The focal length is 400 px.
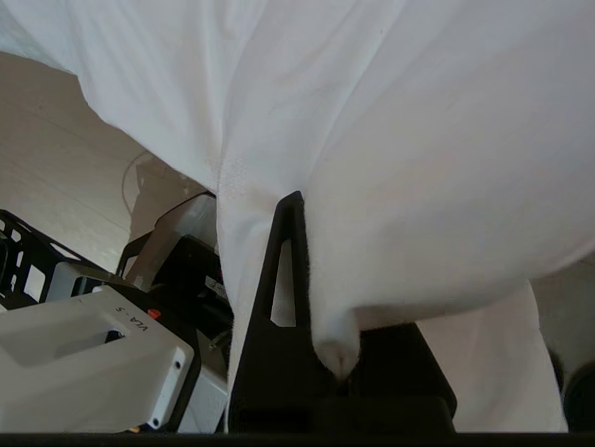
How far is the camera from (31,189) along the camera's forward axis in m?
1.421

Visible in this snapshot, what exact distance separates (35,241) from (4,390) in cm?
38.3

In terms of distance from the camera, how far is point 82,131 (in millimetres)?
1276

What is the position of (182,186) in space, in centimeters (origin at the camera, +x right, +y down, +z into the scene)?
(-32.5, -10.4, 112.2)

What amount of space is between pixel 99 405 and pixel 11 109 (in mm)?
1421

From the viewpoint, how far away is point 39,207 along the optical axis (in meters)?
1.409

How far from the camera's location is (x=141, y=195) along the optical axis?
1194 millimetres

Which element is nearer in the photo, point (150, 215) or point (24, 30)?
point (24, 30)

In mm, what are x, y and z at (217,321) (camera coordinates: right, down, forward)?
(-142, 174, 709)

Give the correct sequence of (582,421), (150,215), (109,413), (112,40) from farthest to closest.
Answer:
(150,215)
(582,421)
(109,413)
(112,40)

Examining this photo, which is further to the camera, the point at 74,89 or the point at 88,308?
the point at 74,89

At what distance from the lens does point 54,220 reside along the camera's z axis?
138.2cm

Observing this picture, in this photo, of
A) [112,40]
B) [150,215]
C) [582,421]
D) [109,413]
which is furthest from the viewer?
[150,215]

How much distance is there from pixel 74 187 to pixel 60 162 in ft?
0.351

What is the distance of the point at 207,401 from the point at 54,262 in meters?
0.350

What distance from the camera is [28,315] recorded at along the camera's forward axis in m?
0.476

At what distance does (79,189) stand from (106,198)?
0.131 m

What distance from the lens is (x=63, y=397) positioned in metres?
0.401

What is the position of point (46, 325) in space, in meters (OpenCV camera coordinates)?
(-0.304, 0.123, 0.475)

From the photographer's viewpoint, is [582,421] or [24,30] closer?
[24,30]

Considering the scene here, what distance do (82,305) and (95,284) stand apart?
3.33 inches

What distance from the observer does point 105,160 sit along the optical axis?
1.248 meters

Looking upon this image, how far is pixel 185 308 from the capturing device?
70.6 centimetres
